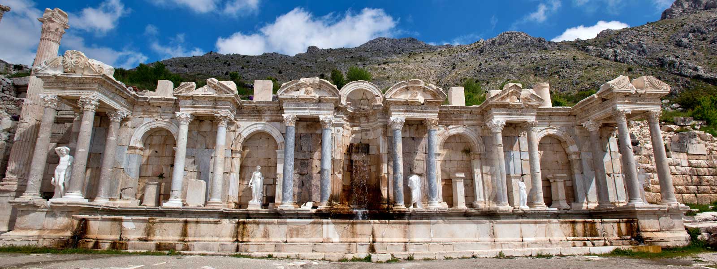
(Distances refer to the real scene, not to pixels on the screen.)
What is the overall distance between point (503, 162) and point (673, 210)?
6.51 metres

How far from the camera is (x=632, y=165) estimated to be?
54.4 feet

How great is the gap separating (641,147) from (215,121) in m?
22.0

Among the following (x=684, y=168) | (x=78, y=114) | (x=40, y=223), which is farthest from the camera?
(x=684, y=168)

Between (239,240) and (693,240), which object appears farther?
(693,240)

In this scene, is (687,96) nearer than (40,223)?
No

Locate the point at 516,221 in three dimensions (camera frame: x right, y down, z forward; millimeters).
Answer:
(4784, 2632, 11852)

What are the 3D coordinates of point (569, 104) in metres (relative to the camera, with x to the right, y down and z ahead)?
(23.24, -3.33, 43.25)

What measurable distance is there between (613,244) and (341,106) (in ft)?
37.9

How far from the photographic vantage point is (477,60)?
245 ft

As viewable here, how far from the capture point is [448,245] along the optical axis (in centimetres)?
1134

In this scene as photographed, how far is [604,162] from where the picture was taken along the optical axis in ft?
60.9

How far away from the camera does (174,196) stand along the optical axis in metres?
16.1

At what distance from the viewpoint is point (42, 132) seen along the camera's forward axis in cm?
1516

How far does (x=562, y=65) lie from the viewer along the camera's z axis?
201 feet

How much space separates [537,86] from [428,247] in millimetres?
12787

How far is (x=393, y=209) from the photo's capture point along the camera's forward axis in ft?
53.2

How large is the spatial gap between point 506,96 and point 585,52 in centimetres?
6342

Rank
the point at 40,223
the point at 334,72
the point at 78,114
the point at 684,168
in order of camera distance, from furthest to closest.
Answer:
the point at 334,72 → the point at 684,168 → the point at 78,114 → the point at 40,223

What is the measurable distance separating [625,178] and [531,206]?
4.05 metres

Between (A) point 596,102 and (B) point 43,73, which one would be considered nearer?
(B) point 43,73

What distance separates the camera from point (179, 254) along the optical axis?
34.3 feet

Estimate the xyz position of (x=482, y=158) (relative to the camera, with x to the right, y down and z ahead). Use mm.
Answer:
(6006, 1180, 18953)
